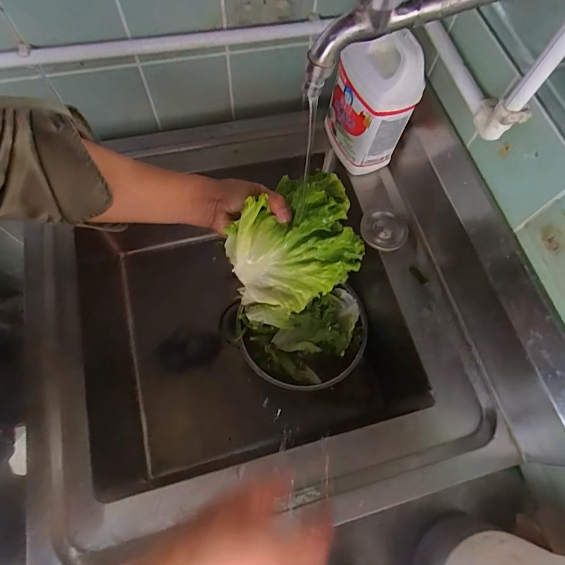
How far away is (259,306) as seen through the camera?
734 millimetres

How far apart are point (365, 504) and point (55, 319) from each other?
0.523 m

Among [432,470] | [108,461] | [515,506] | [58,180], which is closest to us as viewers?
[58,180]

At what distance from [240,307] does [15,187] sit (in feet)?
1.472

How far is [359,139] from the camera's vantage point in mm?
596

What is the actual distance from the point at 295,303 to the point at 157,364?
464mm

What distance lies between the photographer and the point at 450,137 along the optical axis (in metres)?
0.586

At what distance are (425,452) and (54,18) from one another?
806 millimetres

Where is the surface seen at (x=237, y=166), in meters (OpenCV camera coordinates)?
(-0.086, -0.224, 0.706)

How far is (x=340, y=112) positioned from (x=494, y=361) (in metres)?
0.462

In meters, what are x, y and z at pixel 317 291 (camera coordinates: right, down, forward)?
(0.045, 0.011, 0.469)

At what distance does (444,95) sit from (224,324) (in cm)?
60.6

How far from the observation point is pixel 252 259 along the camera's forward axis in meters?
0.456

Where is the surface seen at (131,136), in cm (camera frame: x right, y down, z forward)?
(-28.6, -27.7, 69.6)

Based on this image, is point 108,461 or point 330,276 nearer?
point 330,276

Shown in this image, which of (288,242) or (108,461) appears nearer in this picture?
(288,242)

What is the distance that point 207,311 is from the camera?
2.803 feet

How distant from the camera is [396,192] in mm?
703

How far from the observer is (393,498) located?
492 millimetres

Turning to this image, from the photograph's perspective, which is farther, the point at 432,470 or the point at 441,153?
the point at 441,153

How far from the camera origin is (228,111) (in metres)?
0.730

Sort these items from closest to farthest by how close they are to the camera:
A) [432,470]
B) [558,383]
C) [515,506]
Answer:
[558,383]
[432,470]
[515,506]

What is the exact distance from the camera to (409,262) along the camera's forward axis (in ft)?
2.081
